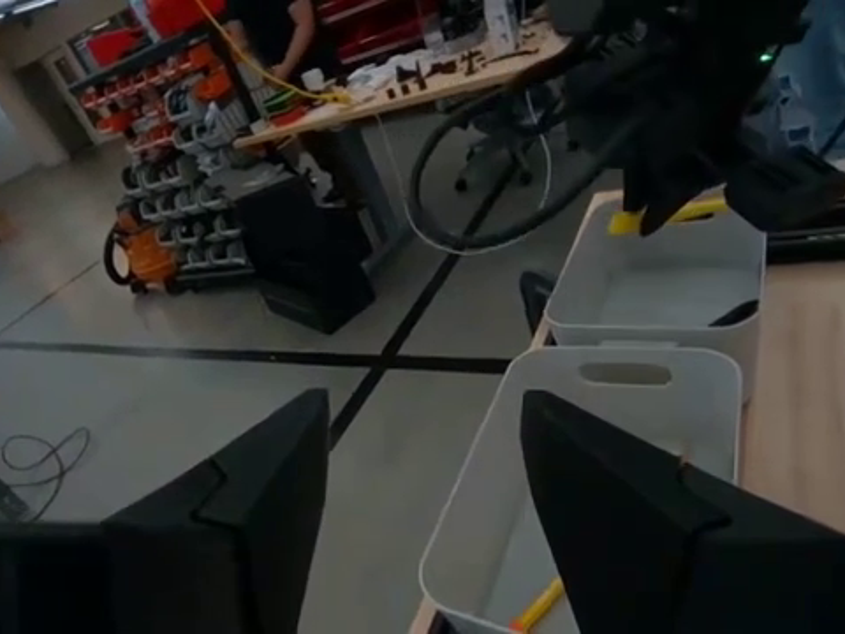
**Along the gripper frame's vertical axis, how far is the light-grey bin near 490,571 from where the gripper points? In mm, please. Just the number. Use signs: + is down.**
209

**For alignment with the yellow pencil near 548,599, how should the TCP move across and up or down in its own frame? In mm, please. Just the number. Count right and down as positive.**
(83, 206)

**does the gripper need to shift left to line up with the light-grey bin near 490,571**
no

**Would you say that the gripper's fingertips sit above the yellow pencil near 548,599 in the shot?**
yes

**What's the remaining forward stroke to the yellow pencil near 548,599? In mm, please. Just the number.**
156

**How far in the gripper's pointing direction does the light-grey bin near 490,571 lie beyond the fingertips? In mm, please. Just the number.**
181

